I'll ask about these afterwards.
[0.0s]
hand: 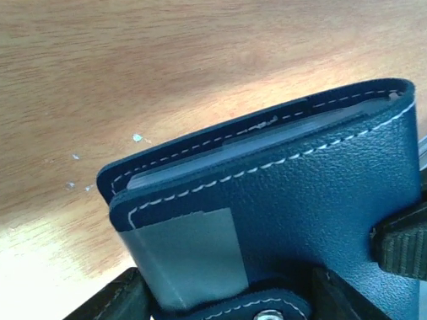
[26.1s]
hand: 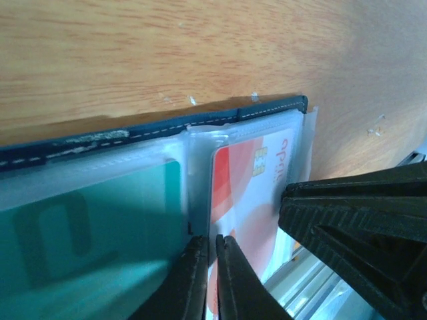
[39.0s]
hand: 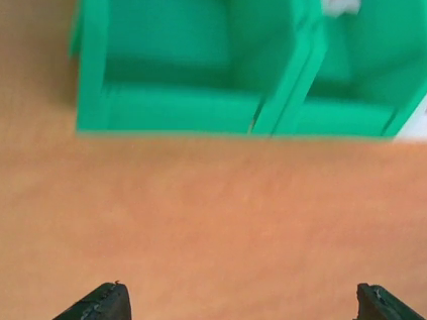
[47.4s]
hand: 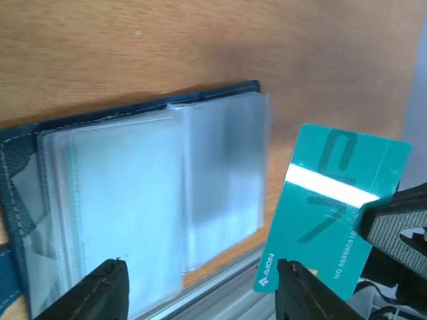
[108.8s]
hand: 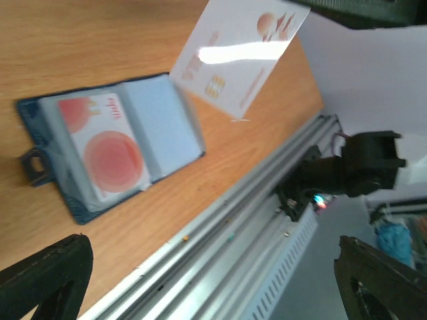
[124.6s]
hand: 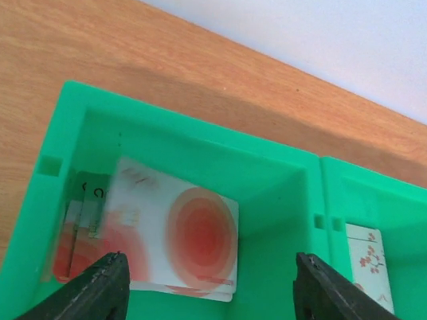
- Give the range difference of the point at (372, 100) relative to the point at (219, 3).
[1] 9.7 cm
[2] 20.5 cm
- 1
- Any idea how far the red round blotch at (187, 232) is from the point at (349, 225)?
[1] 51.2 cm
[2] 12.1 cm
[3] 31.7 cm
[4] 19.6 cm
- 2
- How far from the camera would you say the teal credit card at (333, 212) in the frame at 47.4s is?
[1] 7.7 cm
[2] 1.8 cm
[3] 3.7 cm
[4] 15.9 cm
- 4
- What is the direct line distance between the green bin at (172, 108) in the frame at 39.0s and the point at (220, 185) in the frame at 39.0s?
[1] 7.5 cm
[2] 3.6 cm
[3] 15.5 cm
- 1
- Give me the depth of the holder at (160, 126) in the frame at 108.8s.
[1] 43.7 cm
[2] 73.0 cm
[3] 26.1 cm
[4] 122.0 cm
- 3
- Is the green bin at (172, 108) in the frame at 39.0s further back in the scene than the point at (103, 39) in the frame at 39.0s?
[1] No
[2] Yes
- 2
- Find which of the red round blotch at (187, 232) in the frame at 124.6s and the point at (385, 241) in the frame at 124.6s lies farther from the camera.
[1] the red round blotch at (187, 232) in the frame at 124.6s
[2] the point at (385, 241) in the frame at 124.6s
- 2
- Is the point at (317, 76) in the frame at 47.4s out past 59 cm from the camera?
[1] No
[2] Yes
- 1
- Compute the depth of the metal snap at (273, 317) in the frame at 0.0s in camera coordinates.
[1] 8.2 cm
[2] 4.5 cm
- 1
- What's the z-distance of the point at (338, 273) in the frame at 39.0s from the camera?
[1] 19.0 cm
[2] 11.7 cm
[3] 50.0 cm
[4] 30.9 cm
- 4
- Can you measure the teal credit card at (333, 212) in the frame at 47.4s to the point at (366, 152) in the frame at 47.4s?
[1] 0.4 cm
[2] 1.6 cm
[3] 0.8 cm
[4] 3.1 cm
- 4
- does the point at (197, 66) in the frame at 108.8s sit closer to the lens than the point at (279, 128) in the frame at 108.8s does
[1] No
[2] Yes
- 2
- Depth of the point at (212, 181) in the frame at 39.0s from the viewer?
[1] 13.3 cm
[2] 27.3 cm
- 2
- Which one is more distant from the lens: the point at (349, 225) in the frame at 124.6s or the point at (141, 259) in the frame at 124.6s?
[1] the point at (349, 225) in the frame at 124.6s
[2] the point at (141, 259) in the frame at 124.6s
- 1
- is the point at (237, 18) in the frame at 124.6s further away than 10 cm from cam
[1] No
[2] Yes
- 2
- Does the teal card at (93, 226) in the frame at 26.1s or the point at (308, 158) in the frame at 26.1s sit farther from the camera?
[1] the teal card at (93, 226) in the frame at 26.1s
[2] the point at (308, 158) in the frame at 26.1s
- 2
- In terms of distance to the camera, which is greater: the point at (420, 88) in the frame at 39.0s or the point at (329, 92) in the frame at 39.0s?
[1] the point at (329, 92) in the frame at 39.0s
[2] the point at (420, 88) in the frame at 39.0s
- 1
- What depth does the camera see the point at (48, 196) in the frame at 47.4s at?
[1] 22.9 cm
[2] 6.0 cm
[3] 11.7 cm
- 3
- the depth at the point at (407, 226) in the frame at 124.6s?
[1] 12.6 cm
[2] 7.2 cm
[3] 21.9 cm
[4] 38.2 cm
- 3
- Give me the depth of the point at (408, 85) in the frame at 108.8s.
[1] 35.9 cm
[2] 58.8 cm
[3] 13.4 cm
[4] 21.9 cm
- 2
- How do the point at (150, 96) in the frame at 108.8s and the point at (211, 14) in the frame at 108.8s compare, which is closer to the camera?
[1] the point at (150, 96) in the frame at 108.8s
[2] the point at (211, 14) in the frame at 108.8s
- 2
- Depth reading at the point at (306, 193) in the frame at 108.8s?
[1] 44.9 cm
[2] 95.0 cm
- 1
